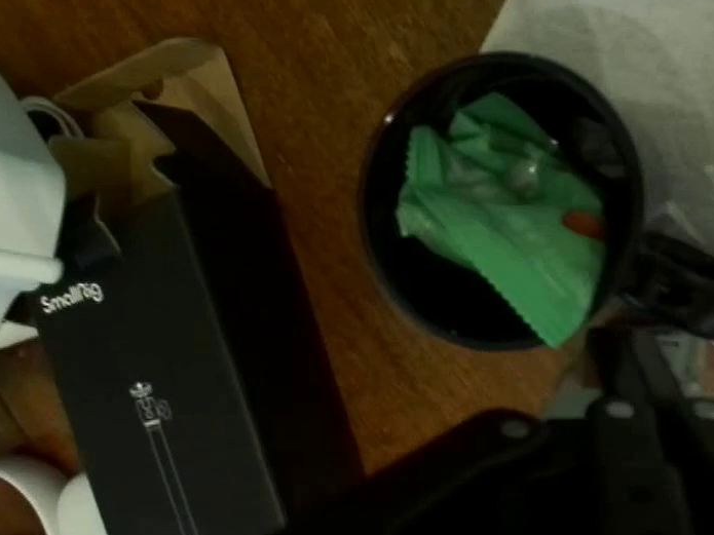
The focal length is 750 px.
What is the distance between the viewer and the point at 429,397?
0.32m

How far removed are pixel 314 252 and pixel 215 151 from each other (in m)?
0.06

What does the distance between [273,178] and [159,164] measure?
6.4 cm

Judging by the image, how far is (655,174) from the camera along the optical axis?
270mm

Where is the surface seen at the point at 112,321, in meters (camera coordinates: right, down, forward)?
(-0.091, 0.021, 0.305)

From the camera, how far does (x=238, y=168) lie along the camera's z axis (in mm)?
339

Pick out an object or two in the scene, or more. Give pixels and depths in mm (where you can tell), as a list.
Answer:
- green packet (500, 230): 211 mm
- black cup (417, 281)

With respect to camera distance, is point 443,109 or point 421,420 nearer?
point 443,109

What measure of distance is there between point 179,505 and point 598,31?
0.24 meters

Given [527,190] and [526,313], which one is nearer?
[526,313]

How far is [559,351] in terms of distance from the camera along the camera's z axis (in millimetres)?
295

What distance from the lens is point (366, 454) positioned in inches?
13.39

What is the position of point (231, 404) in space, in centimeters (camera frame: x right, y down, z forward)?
(-4.5, 5.1, 28.7)

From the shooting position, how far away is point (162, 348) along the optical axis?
297mm

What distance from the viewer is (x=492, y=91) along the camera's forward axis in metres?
0.24

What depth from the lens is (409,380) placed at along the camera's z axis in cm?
32.7

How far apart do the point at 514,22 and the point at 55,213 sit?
0.18 meters

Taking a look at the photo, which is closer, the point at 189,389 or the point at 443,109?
the point at 443,109
